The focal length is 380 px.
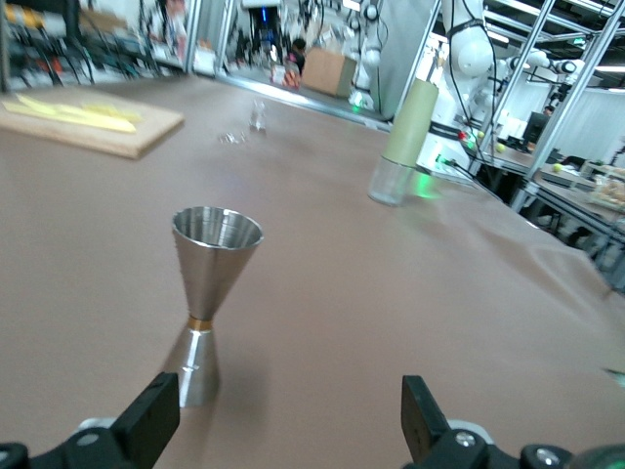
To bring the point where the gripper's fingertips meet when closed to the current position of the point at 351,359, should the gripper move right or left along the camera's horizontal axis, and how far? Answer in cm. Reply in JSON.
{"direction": "right", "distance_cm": 3.9}

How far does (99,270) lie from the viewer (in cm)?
32.2

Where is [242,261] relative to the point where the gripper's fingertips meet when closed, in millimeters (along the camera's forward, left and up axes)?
(32, 28, 50)

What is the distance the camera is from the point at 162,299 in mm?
311

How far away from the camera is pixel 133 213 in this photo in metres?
0.427

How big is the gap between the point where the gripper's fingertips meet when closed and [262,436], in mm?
85

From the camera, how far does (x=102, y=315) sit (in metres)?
0.276

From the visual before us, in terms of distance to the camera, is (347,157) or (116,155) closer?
(116,155)

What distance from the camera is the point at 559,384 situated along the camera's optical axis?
1.179 feet

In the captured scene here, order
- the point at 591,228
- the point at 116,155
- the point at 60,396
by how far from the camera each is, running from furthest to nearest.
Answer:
1. the point at 591,228
2. the point at 116,155
3. the point at 60,396

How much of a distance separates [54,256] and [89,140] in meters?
0.317

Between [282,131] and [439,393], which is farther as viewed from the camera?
[282,131]

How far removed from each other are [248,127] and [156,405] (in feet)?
3.293

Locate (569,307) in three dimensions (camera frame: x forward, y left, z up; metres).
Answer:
(0.536, -0.363, -0.098)

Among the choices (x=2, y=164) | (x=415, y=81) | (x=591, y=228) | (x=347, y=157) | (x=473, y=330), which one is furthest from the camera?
(x=591, y=228)

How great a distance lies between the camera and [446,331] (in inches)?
15.28

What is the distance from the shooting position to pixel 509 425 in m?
0.290

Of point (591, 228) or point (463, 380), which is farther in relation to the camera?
point (591, 228)

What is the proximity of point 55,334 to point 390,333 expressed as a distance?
26.8cm

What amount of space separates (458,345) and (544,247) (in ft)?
1.751

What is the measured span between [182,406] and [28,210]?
11.07 inches

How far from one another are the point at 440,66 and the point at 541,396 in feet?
3.513

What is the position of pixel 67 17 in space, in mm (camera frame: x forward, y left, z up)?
(1203, 795, 710)

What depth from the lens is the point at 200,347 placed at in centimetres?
22.5

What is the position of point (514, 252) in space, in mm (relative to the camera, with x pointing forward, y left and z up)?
(696, -367, -26)

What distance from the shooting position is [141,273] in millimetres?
334

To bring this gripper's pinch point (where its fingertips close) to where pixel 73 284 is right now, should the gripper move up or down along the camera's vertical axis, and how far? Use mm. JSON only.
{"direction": "up", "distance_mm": 26}
